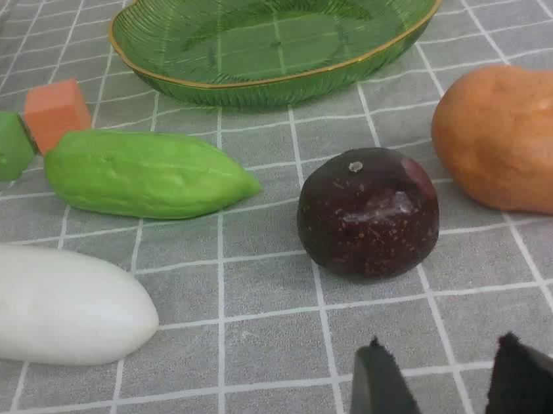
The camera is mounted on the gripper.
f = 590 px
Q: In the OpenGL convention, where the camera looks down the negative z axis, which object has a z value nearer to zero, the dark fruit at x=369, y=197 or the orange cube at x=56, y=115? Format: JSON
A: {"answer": "the dark fruit"}
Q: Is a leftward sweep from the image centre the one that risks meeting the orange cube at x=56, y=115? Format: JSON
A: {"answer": "yes"}
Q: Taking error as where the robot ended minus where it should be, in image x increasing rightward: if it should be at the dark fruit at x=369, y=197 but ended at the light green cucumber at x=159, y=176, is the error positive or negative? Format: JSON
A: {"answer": "negative"}
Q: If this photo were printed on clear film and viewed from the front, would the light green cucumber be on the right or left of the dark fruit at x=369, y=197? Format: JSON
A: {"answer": "left"}
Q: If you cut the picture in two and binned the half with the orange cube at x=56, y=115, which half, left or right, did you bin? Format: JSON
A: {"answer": "left"}
